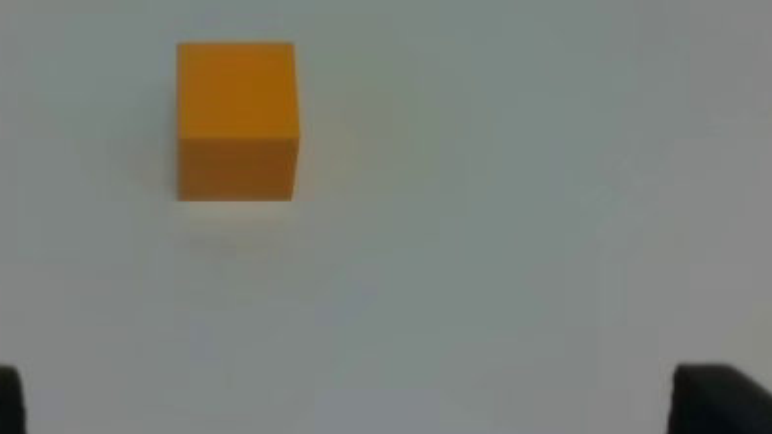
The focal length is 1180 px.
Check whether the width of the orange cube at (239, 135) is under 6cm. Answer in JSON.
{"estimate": true}

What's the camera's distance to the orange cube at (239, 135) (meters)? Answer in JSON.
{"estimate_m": 0.378}

